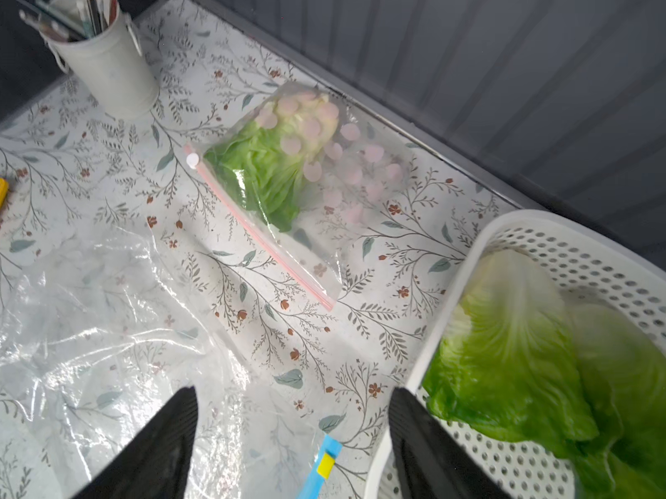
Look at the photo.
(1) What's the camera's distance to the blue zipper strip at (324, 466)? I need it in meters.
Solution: Around 0.218 m
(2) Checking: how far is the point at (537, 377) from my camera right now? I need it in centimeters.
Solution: Around 25.8 cm
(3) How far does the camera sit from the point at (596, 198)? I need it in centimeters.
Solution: Around 39.7 cm
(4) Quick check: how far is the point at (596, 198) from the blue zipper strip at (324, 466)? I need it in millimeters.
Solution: Around 435 mm
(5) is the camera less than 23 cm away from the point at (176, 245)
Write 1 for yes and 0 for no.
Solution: 0
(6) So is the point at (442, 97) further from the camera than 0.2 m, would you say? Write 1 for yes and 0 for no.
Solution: 1
